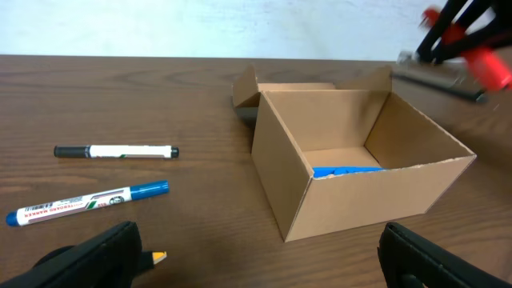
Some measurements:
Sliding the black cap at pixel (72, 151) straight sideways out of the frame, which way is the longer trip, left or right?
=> right
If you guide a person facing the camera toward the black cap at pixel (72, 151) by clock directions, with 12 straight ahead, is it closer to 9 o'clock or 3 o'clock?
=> 3 o'clock
